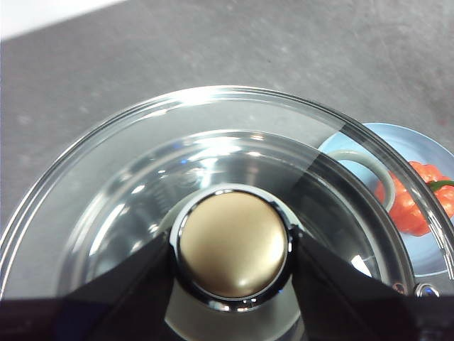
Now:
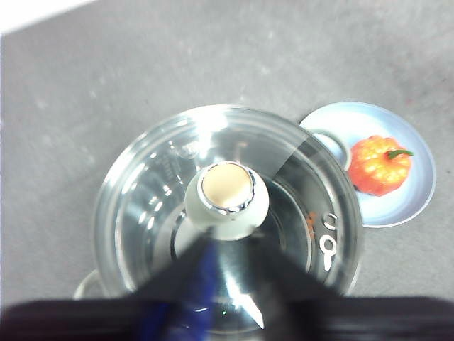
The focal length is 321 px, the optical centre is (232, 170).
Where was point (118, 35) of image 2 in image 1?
[116, 47]
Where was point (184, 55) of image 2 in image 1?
[188, 68]
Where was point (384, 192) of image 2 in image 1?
[426, 231]
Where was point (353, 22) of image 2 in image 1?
[374, 37]
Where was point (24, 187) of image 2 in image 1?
out of view
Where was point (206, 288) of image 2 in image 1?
on the gripper
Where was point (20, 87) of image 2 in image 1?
[3, 100]
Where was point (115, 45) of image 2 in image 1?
[112, 57]
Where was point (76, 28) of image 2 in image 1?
[71, 38]
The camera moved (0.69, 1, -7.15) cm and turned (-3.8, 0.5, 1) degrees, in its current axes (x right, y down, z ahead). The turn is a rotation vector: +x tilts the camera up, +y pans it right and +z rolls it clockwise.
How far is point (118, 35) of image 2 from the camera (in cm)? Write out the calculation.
In image 1: (116, 47)
Lens distortion: small
With the camera's turn undone = (116, 47) rotated by (3.8, -0.5, -1) degrees = (107, 24)
Disparity in x = 107 − 118 = -11 px
Pixels from centre = 107 − 232 = -125 px
Depth = (focal length × move right − pixels from centre × move ahead) ÷ disparity = (321 × 0.69 − (-125) × (-7.15)) ÷ (-11) = (221.49 − 893.75) ÷ (-11) = -672.26 ÷ (-11) = 61.1 cm
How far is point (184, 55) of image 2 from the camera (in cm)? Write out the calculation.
In image 1: (188, 68)
Lens distortion: small
With the camera's turn undone = (188, 68) rotated by (3.8, -0.5, -1) degrees = (182, 45)
Disparity in y = 45 − 55 = -10 px
Pixels from centre = 45 − 170 = -125 px
Depth = (focal length × move down − pixels from centre × move ahead) ÷ disparity = (321 × 1 − (-125) × (-7.15)) ÷ (-10) = (321 − 893.75) ÷ (-10) = -572.75 ÷ (-10) = 57.3 cm
